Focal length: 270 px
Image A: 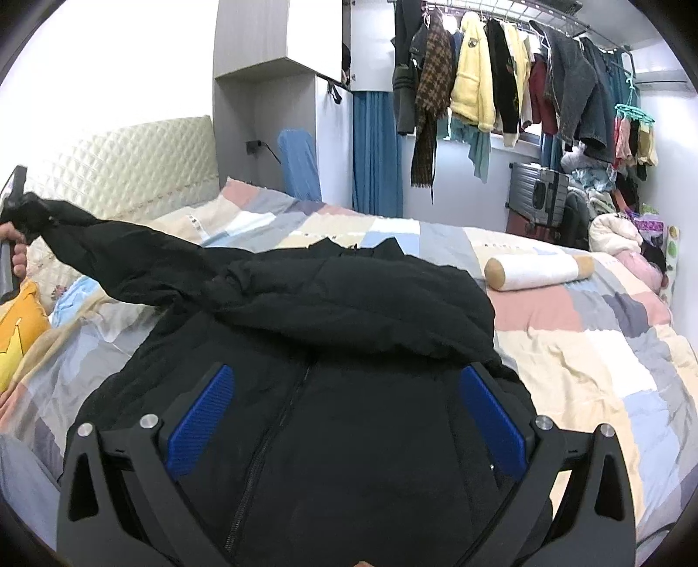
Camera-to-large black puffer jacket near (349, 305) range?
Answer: approximately 13.2 inches
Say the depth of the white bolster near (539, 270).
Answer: approximately 19.9 inches
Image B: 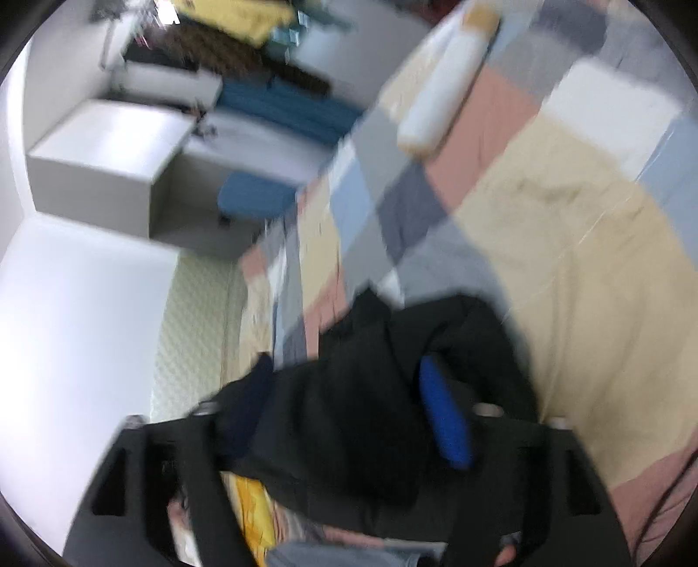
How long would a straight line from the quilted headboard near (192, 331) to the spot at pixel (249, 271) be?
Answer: approximately 17.1 inches
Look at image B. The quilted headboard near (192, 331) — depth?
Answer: approximately 46.5 inches
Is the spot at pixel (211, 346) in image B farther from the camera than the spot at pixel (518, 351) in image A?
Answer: yep
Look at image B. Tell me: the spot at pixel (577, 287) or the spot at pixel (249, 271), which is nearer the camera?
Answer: the spot at pixel (577, 287)
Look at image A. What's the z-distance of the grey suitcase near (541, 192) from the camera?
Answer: approximately 53.5 inches
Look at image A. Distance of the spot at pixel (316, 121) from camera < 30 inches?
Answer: nope
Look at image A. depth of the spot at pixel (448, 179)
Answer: approximately 80.3 inches
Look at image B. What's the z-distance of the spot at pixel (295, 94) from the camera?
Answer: approximately 64.8 inches
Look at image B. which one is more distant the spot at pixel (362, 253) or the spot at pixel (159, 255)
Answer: the spot at pixel (159, 255)
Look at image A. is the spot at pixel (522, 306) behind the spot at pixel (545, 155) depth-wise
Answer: nope
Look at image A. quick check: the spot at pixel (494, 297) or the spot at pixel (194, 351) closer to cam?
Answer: the spot at pixel (194, 351)
